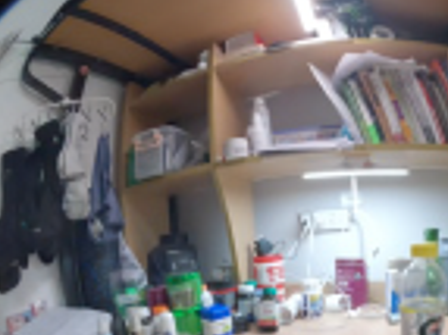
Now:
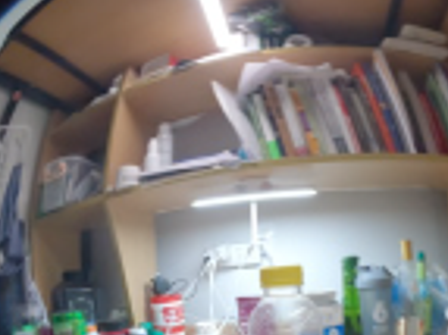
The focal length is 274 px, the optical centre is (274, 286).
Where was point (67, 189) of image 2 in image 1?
[165, 158]
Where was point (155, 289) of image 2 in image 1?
[258, 250]
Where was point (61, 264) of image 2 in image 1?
[153, 228]
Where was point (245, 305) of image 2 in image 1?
[342, 265]
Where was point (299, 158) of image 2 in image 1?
[396, 144]
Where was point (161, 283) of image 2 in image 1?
[264, 244]
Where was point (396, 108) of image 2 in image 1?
out of view
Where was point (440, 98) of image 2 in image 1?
out of view
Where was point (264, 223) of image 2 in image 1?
[352, 192]
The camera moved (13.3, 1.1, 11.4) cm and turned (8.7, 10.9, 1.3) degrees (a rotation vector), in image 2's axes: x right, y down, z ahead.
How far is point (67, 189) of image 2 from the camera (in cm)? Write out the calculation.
Same point in image 1: (165, 158)
Lens distortion: too large to triangulate
Depth by eye ≈ 59.9 cm
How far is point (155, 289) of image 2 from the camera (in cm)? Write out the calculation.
Same point in image 1: (258, 250)
Lens distortion: too large to triangulate
Depth by eye ≈ 76.4 cm
